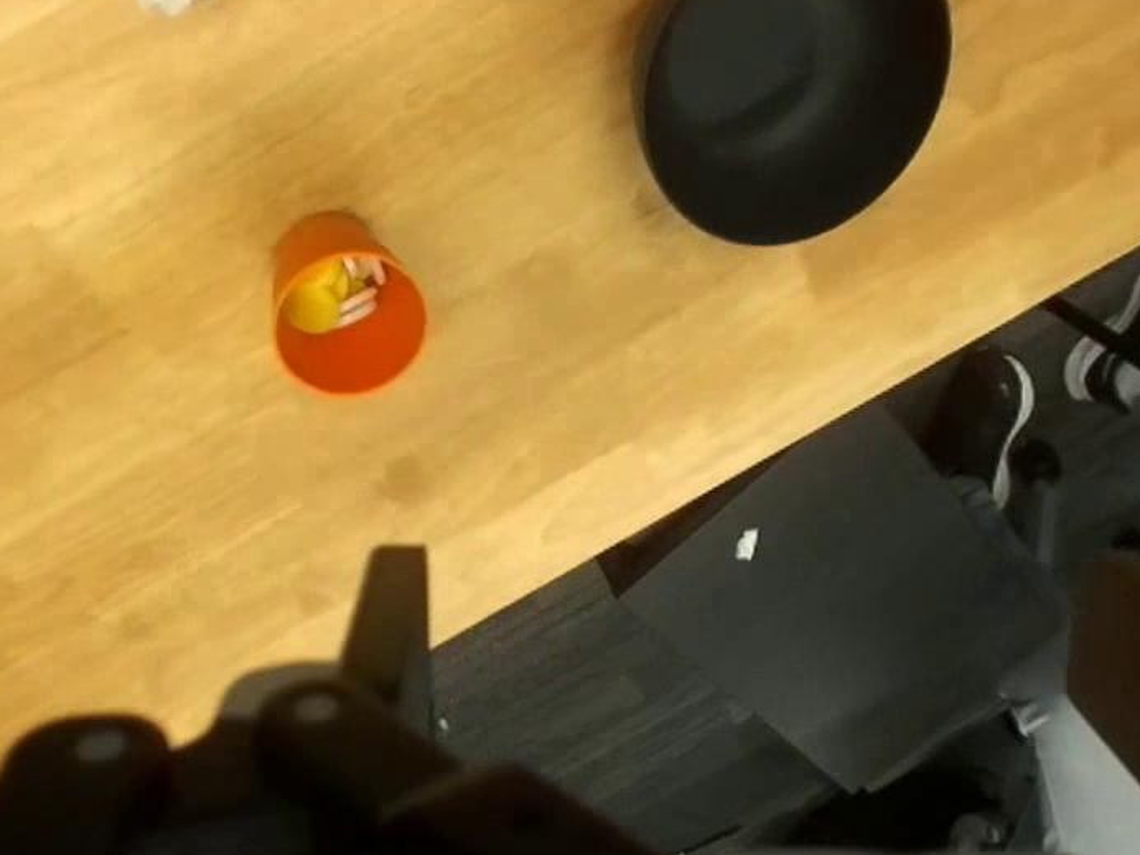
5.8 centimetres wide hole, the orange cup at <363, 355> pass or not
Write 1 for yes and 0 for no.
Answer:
0
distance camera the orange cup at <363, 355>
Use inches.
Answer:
24.4 inches
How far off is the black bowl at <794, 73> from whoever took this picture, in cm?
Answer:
66.9 centimetres
